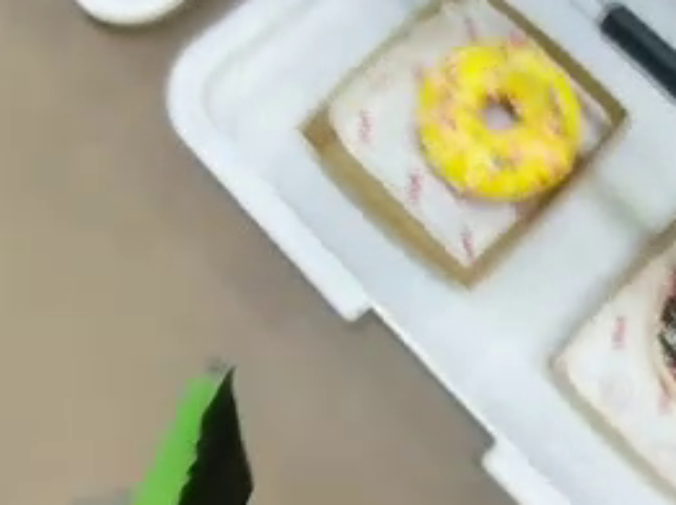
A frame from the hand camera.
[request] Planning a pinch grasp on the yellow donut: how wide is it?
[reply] 3.6 inches.
